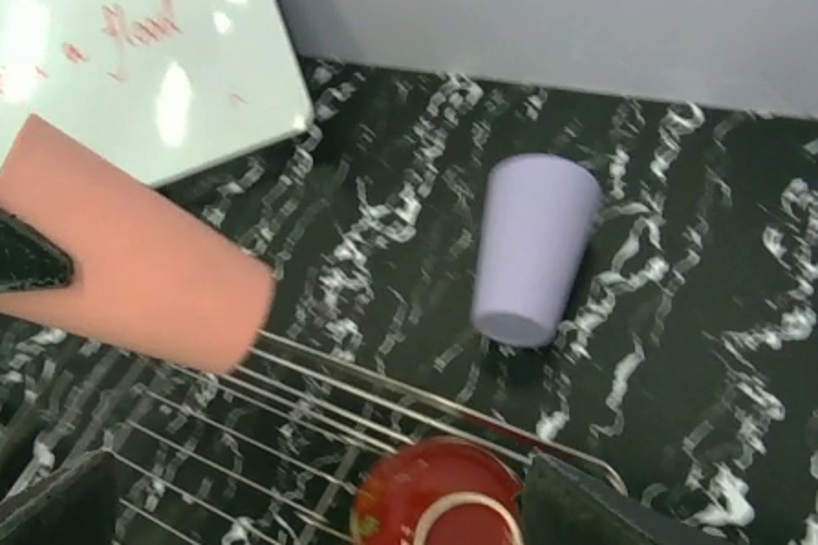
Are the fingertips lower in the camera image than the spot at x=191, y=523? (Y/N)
N.
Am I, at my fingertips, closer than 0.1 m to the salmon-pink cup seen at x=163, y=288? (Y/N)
N
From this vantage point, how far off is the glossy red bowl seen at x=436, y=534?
I'd say 0.393 m.
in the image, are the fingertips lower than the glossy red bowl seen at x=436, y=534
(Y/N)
N.
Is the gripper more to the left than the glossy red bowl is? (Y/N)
Y
